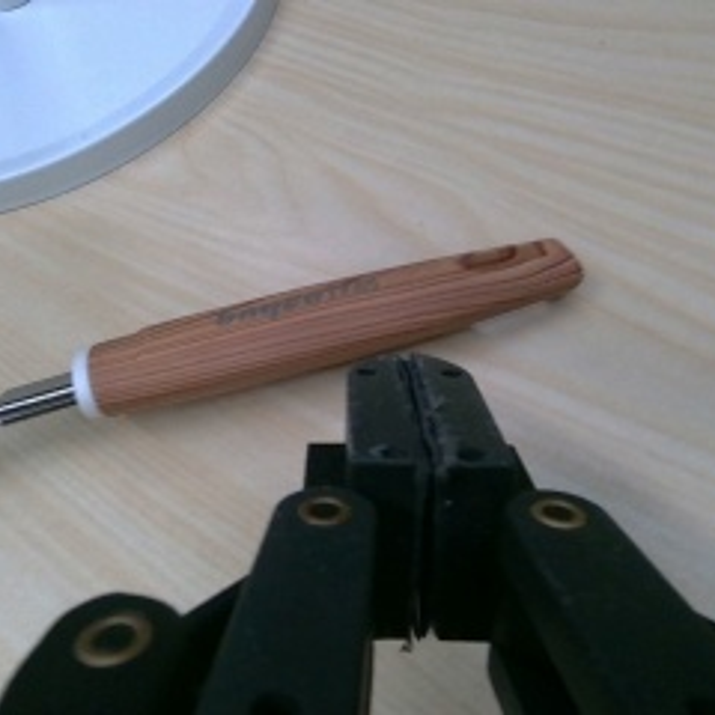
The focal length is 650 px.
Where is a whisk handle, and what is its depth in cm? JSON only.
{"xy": [335, 320], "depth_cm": 15.1}
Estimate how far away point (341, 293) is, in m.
0.154
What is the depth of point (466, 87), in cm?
20.6
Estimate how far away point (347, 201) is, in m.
0.191
